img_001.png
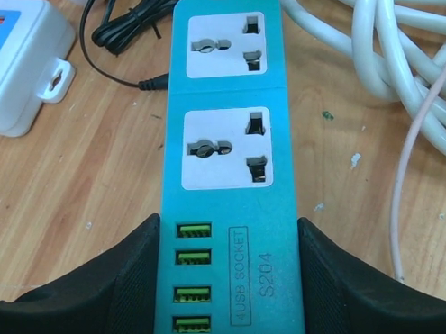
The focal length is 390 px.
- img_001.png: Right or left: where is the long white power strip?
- Left
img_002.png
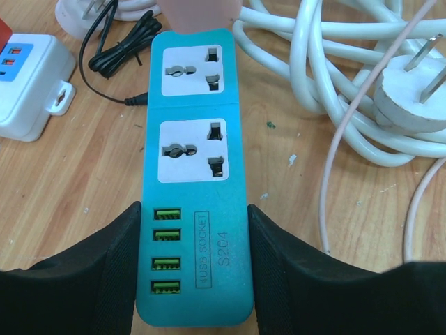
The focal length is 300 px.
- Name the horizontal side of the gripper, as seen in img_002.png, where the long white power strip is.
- Left
